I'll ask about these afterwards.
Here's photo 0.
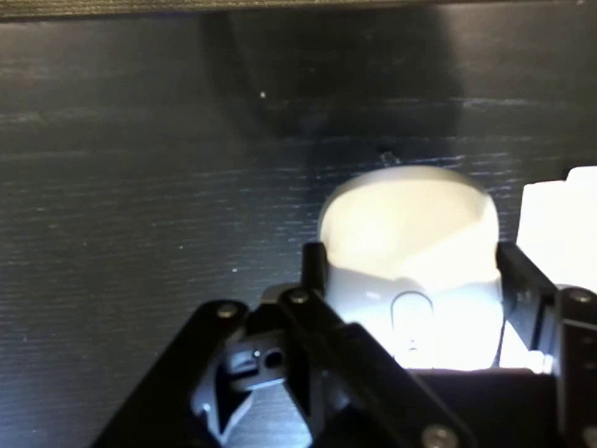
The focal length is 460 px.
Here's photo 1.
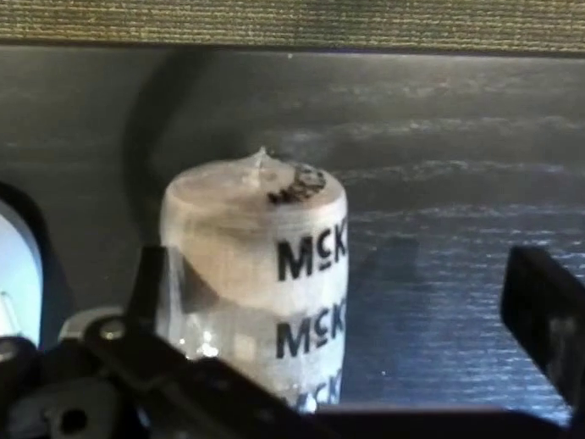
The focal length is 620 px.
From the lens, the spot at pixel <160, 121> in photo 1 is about 7.2 inches away.
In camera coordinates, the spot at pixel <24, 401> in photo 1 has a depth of 3.7 inches.
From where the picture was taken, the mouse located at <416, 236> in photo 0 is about 5.8 inches away.
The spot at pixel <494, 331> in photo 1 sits 8.7 inches from the camera.
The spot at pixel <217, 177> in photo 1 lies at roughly 6.3 inches from the camera.
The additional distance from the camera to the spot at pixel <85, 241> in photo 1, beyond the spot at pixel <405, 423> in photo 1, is 3.7 inches.
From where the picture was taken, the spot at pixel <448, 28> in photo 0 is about 6.0 inches away.
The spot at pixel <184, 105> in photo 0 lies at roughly 6.5 inches from the camera.
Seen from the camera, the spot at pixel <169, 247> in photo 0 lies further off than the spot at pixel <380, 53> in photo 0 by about 1.3 inches.
